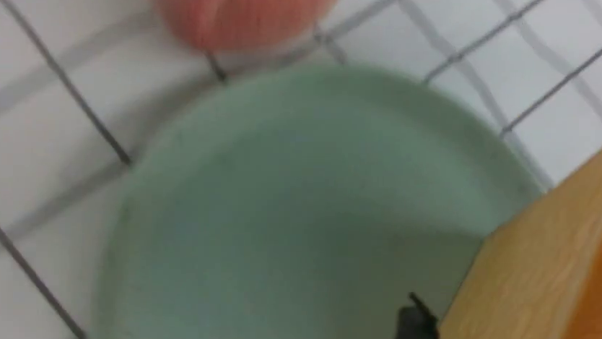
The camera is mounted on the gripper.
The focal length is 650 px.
the spot at x=598, y=86 camera range: 333mm
the spot at x=211, y=155 camera range: 257mm
the spot at x=272, y=142 camera range: 267mm
the spot at x=516, y=128 camera range: 310mm
